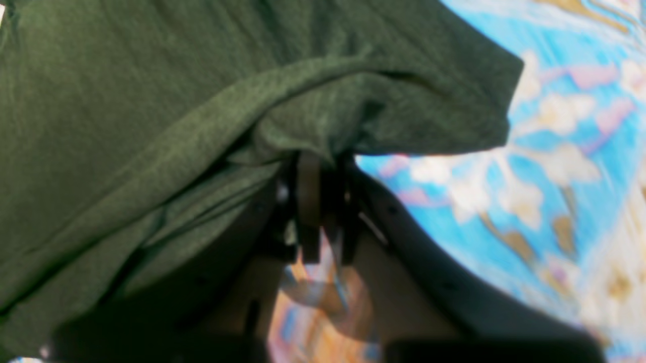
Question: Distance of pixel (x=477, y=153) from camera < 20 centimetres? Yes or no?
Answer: Yes.

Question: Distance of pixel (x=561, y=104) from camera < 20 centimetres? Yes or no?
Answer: Yes.

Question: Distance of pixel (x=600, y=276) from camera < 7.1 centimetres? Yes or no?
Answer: No.

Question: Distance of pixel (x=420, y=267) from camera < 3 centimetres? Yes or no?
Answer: No.

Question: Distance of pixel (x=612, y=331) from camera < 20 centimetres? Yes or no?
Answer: Yes.

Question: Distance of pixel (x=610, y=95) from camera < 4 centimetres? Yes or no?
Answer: No.

